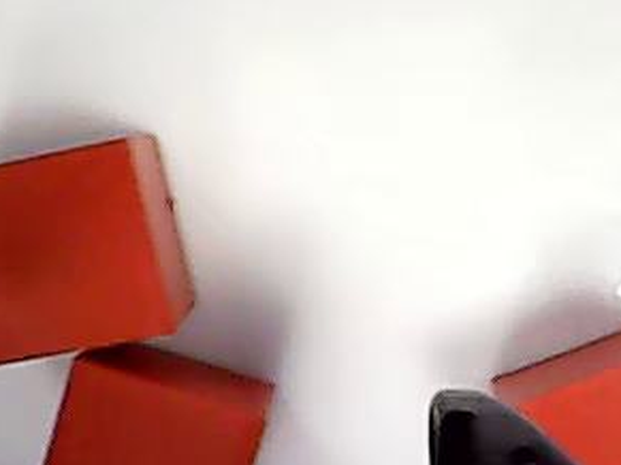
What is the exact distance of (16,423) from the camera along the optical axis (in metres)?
0.146

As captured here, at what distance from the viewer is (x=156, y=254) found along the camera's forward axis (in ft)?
0.410

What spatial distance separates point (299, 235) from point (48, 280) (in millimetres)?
34

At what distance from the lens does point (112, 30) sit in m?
0.142

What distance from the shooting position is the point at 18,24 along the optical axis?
141mm

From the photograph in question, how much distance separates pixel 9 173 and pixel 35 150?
0.75 inches

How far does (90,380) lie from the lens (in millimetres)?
128

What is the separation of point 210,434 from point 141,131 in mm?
39

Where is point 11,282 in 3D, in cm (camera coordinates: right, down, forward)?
(-3.2, 0.6, 12.4)

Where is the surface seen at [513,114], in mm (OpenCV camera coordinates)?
(25, -15, 143)

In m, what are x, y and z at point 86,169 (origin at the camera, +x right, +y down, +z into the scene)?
(-0.024, -0.007, 0.124)

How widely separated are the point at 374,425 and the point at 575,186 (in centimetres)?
3.9

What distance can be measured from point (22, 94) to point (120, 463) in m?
0.047

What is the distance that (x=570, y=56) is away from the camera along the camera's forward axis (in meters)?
0.143

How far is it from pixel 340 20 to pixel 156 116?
0.083 ft

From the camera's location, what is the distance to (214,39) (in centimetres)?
14.2

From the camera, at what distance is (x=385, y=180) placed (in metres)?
0.143

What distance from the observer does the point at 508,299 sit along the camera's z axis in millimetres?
145
